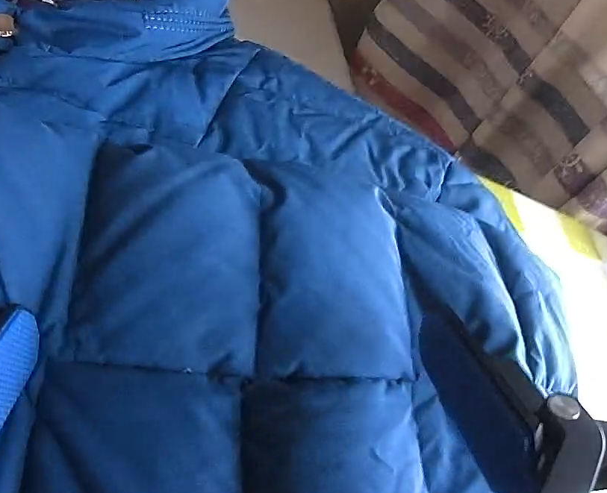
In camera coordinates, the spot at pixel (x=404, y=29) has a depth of 62 centimeters.
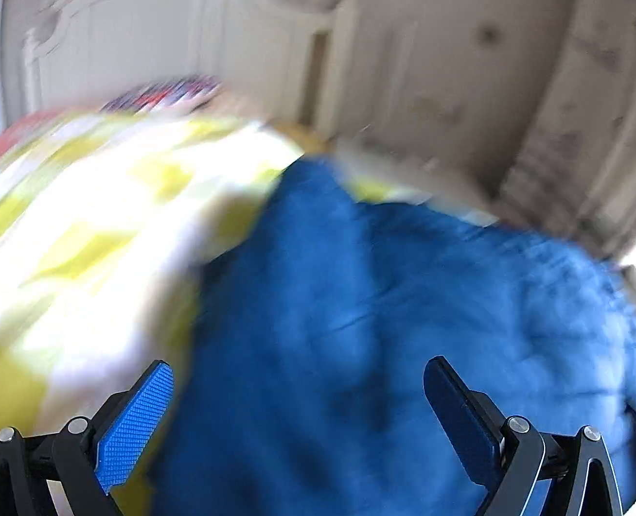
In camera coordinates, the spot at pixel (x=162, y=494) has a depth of 9 centimeters.
